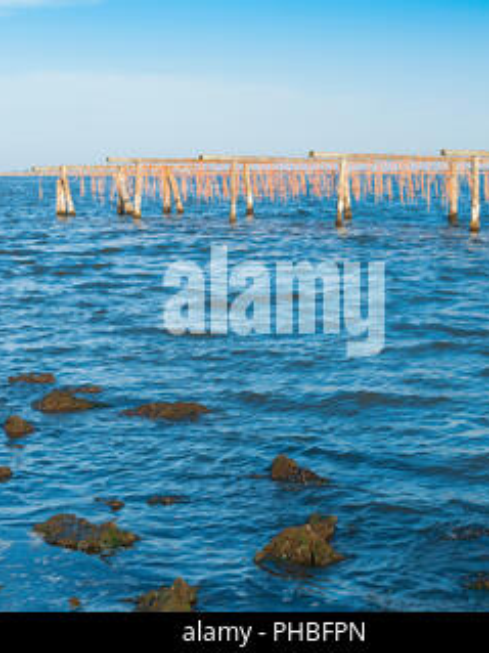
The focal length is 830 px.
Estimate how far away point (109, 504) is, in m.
9.336
